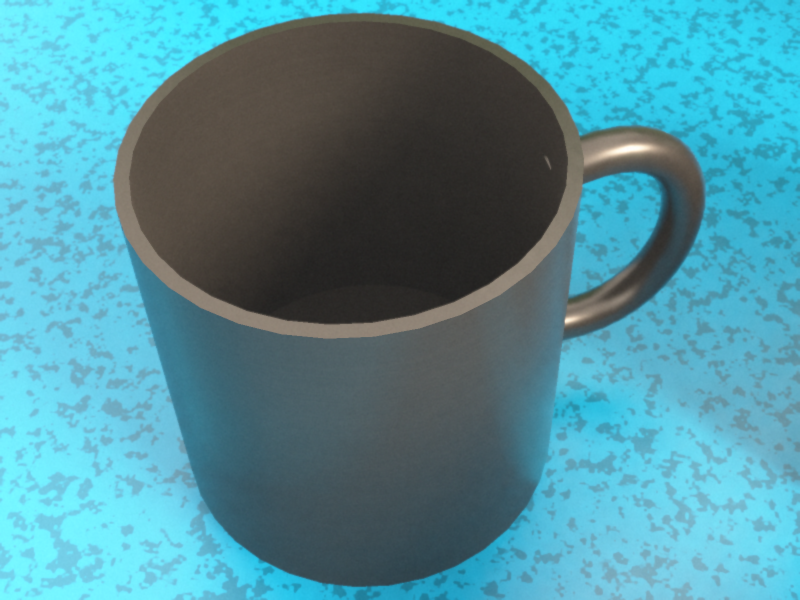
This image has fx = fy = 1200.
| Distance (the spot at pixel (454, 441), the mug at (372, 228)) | 88 mm |
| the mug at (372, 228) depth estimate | 305 mm |
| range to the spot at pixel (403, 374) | 210 mm |
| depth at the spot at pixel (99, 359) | 312 mm |
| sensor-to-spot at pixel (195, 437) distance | 252 mm |
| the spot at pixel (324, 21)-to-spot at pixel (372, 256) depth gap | 57 mm |
